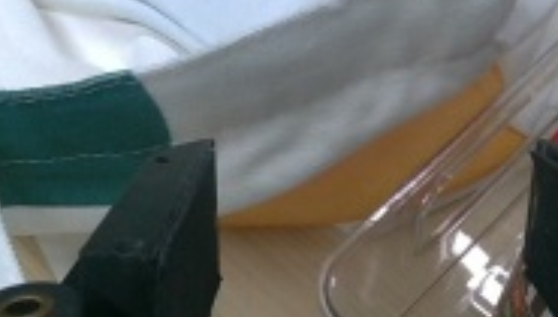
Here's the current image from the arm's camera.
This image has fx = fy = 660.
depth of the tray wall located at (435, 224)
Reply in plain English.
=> Roughly 21.5 centimeters from the viewpoint.
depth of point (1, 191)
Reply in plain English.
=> Roughly 16.5 centimeters from the viewpoint.
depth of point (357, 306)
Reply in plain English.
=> Roughly 20.3 centimeters from the viewpoint.
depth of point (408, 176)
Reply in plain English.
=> Roughly 19.4 centimeters from the viewpoint.
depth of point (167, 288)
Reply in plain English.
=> Roughly 7.5 centimeters from the viewpoint.
